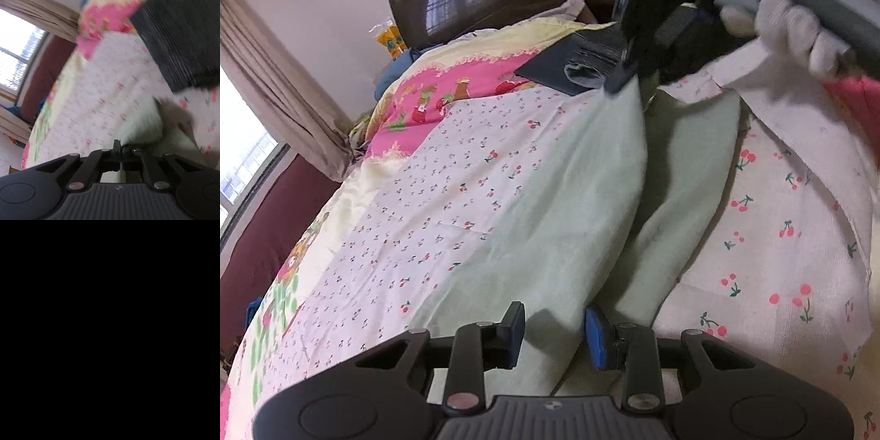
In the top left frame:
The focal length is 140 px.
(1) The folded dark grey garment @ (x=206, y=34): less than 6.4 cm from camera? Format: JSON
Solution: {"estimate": false}
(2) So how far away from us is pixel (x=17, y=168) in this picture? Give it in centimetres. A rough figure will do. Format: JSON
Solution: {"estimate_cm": 196}
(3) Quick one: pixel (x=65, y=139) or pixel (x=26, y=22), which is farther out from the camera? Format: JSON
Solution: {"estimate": "pixel (x=26, y=22)"}
